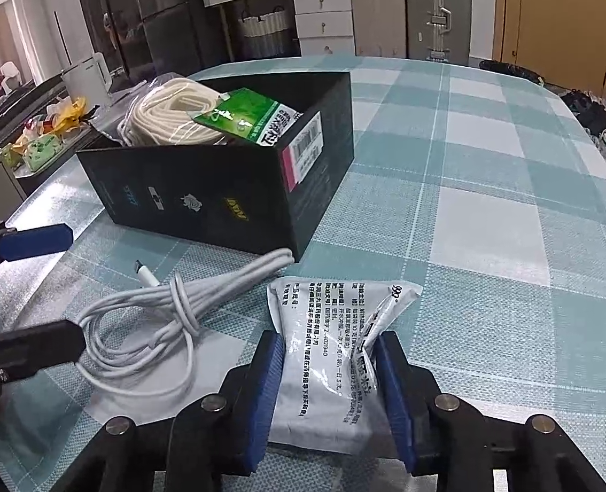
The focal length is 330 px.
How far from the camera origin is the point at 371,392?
10.3 cm

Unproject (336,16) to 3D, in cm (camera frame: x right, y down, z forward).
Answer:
(15.9, -131.1, 152.8)

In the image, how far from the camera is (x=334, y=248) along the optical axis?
19.1cm

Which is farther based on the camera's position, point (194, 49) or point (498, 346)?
point (194, 49)

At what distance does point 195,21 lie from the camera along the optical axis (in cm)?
176.6

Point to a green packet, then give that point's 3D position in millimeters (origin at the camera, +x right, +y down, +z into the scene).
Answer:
(249, 113), at (-32, -77, 178)

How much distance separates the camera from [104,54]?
2.292 m

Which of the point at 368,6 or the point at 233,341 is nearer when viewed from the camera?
the point at 233,341

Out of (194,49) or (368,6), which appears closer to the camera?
(368,6)

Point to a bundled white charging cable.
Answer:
[158, 324]

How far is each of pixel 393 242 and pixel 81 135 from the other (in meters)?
1.009

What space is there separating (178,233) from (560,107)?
0.491m

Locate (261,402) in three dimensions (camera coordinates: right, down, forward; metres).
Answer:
(-0.012, 0.042, 0.082)

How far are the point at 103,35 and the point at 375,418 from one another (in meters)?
3.450

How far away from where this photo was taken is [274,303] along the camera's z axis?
0.142 m

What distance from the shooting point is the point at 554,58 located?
143.8 centimetres

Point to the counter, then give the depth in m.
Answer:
(500, 223), 0.187 m

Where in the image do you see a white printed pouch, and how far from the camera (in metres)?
(335, 345), 0.119 metres

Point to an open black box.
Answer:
(228, 190)

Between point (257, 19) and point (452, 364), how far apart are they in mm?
2133

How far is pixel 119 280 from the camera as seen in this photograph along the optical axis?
0.200 meters

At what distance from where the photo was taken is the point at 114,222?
247 mm
